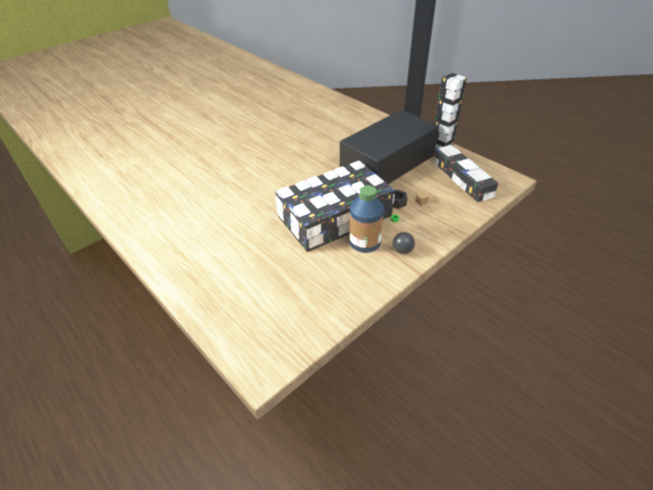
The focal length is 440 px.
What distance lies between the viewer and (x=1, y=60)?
1.62m

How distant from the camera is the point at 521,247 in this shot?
7.074 ft

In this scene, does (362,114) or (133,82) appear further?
(133,82)

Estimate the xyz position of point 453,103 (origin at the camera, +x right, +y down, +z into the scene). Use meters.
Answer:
(0.288, -0.322, 1.009)

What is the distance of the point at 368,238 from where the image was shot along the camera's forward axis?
835 mm

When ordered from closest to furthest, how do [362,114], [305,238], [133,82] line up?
[305,238] → [362,114] → [133,82]

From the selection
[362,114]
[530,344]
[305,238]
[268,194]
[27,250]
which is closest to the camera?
[305,238]

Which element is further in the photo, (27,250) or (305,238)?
(27,250)

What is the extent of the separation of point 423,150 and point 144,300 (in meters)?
1.46

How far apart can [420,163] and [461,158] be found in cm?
9.8

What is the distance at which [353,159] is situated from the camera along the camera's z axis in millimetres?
1004

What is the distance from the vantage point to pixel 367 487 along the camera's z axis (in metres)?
1.40

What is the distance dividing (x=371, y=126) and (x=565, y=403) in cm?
124.5

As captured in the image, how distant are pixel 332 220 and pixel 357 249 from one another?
0.07 meters

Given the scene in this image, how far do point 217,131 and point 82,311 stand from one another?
1205mm

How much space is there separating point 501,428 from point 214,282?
3.975 feet

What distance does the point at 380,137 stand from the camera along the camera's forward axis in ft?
3.33

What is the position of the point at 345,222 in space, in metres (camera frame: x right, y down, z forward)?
(0.038, -0.044, 0.872)

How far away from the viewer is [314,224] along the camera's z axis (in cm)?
82.8

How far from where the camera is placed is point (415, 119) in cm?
107.0

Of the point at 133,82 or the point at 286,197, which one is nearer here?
the point at 286,197

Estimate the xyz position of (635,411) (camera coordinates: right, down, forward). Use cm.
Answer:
(108.3, 58.2, 155.8)

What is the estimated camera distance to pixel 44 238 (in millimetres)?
2282
